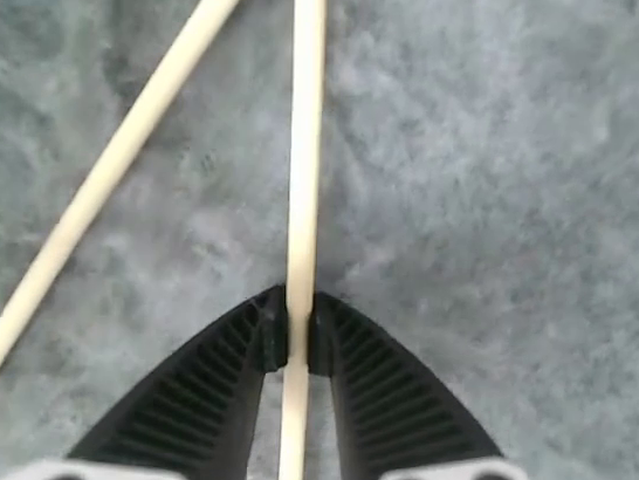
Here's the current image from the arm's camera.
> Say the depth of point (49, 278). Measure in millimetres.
Close to 122 millimetres.
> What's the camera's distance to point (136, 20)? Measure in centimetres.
About 10.6 centimetres from the camera.
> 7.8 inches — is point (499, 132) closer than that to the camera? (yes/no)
yes
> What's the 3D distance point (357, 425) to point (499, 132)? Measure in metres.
Somewhere around 0.066 metres.
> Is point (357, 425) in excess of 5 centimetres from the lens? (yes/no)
yes
